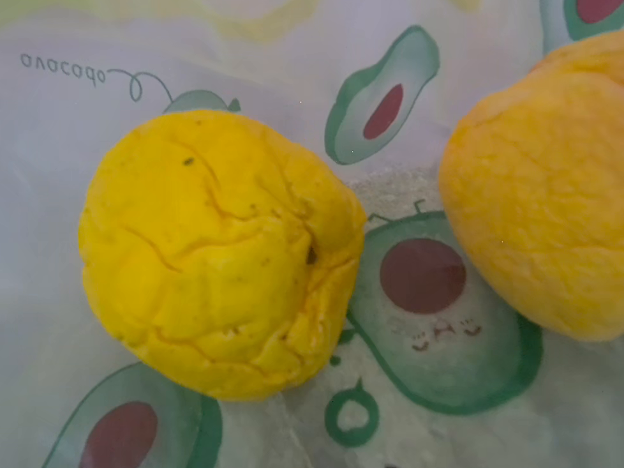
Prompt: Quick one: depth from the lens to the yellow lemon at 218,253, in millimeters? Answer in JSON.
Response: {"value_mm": 89}

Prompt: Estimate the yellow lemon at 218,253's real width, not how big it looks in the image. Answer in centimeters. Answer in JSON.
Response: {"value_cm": 6.6}

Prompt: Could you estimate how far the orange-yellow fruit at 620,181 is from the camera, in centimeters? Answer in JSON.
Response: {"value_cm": 8.0}

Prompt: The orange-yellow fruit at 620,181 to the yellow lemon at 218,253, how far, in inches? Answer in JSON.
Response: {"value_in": 3.1}

